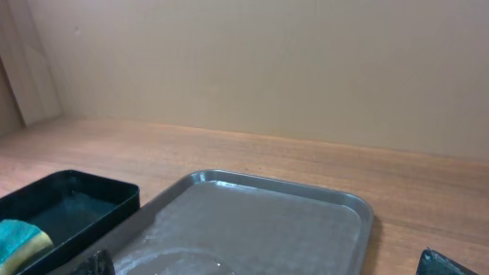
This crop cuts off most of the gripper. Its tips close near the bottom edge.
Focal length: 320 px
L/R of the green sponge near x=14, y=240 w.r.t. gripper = Left.
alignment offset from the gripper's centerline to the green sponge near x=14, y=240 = 0.30 m left; 0.18 m down.
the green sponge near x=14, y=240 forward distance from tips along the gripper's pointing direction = 0.22 m.
